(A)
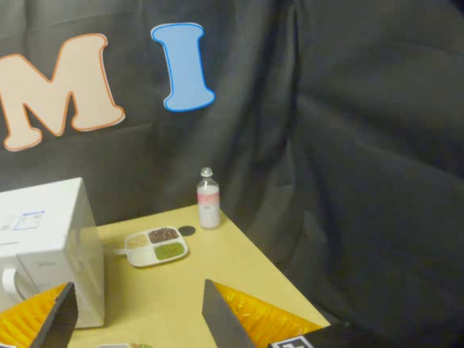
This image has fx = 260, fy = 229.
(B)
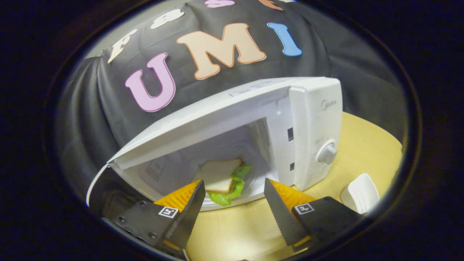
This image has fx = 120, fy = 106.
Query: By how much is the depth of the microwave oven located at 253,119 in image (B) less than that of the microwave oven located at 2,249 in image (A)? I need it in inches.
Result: 4.3
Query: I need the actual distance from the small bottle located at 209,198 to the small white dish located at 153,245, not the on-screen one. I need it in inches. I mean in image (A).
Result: 8.0
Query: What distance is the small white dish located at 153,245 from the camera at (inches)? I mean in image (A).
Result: 24.9
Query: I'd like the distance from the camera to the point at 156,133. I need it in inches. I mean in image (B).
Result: 4.8
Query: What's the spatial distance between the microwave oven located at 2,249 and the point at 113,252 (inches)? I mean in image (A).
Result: 14.9
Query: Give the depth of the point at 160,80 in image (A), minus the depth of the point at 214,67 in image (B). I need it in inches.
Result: 9.0
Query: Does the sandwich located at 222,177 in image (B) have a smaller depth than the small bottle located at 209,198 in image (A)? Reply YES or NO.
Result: YES
